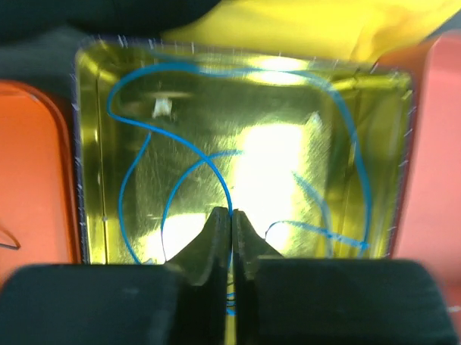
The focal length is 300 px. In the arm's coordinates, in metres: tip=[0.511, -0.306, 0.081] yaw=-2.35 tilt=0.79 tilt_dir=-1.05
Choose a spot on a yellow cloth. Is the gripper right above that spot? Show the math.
Yellow cloth: at (346, 27)
Where the gripper would land: (209, 196)
Error right in the image ≈ 0.086 m
Error up in the image ≈ 0.111 m
Image right, in the arm's axes = (cos(yaw), sin(yaw)) = (cos(-2.35), sin(-2.35)) = (-0.703, -0.711)
Image up, in the arm's axes = (-sin(yaw), cos(yaw)) = (0.711, -0.703)
Move = error right * image right + error up * image up = 0.086 * (-0.703, -0.711) + 0.111 * (0.711, -0.703) = (0.018, -0.139) m
Goal = tip + move = (0.511, -0.306) + (0.018, -0.139) = (0.529, -0.445) m
Length of the move = sqrt(0.018^2 + (-0.139)^2) = 0.140 m
Lined up (within 0.02 m)? 0.140 >= 0.02, so no
